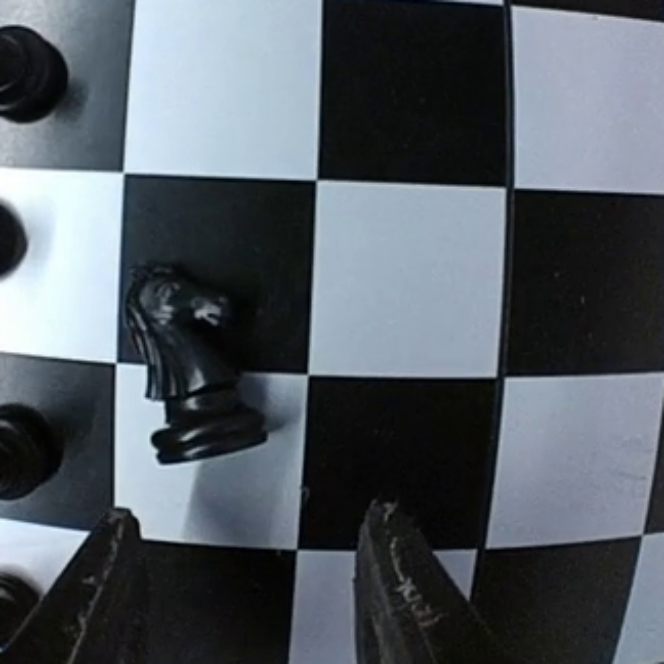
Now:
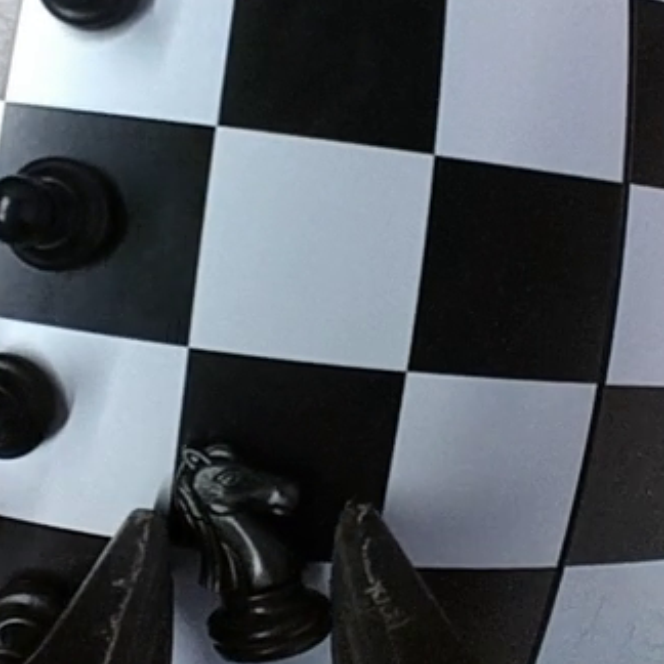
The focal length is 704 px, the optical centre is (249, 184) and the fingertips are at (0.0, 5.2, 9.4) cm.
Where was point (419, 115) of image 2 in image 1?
out of view
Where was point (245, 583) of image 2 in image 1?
[182, 387]
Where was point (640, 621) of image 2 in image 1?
[601, 446]
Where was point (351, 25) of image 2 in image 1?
out of view
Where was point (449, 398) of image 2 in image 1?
[361, 203]
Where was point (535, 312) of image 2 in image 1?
[433, 122]
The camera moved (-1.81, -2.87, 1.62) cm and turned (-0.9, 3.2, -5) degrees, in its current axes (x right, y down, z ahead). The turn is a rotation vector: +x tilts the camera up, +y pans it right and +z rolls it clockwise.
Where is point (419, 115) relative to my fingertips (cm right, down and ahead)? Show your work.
Match in image 1: out of view, so can't triangulate
Depth ≈ 9.9 cm
Right of the camera = (x - centre x) · depth / focal length = (419 - 249) · 9.9 / 704 = 2.4 cm
Down from the camera = (y - centre y) · depth / focal length = (115 - 184) · 9.9 / 704 = -1.0 cm
From the fingertips = (right, down, depth) - fingertips = (2.4, -1.0, 9.9) - (0.0, 5.2, 9.4) = (2.4, -6.2, 0.5) cm
Between the fingers? no
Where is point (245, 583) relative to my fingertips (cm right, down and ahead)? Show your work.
Match in image 1: (182, 387)
Lens distortion: too large to triangulate
Depth ≈ 8.8 cm
Right of the camera ≈ -0.1 cm
Down from the camera ≈ 5.6 cm
From the fingertips = (right, down, depth) - fingertips = (-0.1, 5.6, 8.8) - (0.0, 5.2, 9.4) = (-0.1, 0.4, -0.6) cm
Between the fingers? yes
